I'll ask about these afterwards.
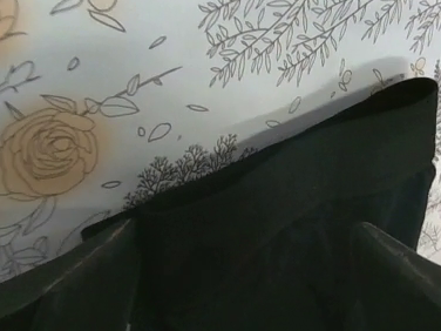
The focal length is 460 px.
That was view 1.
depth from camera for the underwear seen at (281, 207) ~17.6cm
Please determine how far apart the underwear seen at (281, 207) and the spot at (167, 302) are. ~5.5cm
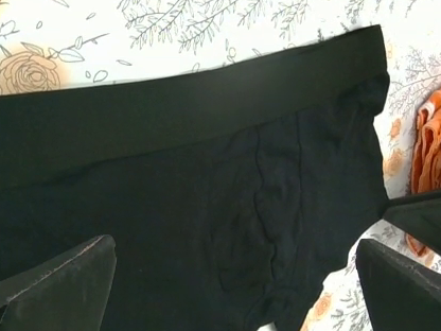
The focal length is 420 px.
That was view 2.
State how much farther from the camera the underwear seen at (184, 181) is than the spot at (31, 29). ~5.8cm
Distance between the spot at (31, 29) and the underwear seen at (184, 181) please ~11.0cm
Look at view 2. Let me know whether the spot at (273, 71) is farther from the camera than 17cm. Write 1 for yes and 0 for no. 1
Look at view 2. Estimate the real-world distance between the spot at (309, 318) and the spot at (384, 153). ~18.3cm
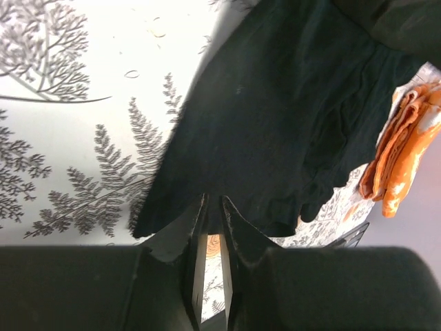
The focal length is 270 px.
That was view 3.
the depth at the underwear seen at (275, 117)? ~18.3cm
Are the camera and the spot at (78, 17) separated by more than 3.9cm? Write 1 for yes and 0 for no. 1
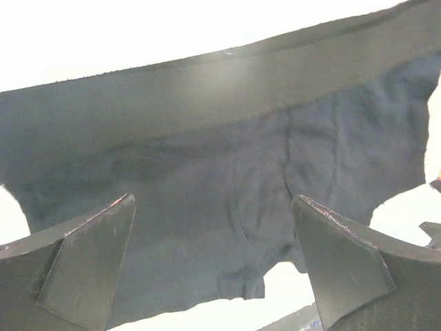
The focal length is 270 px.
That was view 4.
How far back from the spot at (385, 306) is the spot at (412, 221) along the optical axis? ~29.6cm
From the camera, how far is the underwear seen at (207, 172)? ~19.3cm
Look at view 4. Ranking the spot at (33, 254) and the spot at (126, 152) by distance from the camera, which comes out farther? the spot at (126, 152)
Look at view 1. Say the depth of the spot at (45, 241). ~13.9cm
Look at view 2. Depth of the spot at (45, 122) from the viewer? ~19.4cm
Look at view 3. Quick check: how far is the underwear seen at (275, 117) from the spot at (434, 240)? ~72.7cm
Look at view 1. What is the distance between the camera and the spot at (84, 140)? ~13.3cm
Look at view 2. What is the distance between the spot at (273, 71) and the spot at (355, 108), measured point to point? ~10.1cm
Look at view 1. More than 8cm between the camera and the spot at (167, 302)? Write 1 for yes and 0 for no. 1
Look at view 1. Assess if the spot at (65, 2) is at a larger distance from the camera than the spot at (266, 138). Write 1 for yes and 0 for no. 0
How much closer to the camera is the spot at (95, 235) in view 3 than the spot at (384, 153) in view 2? 28.8cm
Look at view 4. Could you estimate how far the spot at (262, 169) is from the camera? ~21.2cm
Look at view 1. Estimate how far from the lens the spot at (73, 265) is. ~10.3cm
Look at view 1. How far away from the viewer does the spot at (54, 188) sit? ~13.4cm
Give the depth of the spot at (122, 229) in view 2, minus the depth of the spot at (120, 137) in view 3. 10.5cm
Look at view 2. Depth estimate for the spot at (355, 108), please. ~35.0cm
